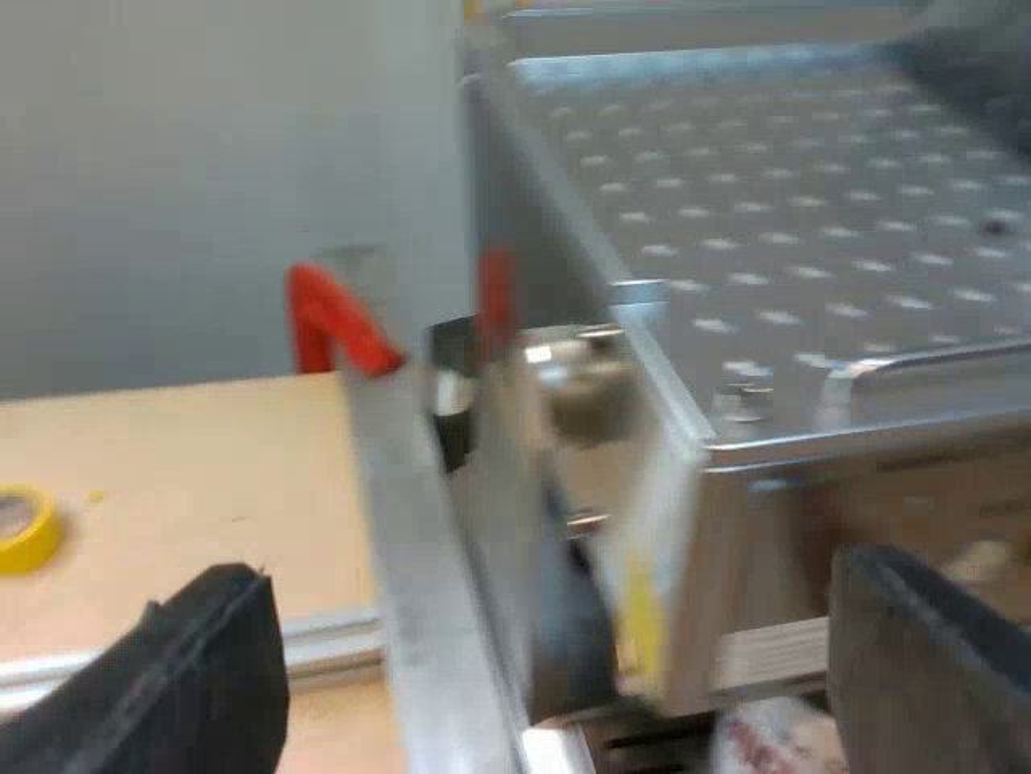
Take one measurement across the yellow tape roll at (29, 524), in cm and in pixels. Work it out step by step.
True size: about 5.0 cm
Edge pixels: (30, 487), (30, 570)
Size in the image = 570 - 487 = 83 px
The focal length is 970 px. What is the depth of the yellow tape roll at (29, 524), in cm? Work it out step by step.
Depth = focal length * true size / size in the image = 970 * 5.0 / 83 = 58.4 cm
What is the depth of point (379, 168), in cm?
77.1
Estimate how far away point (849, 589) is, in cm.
11.1
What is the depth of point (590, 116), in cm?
32.7
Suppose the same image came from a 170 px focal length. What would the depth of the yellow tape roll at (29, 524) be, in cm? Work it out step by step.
Depth = focal length * true size / size in the image = 170 * 5.0 / 83 = 10.2 cm
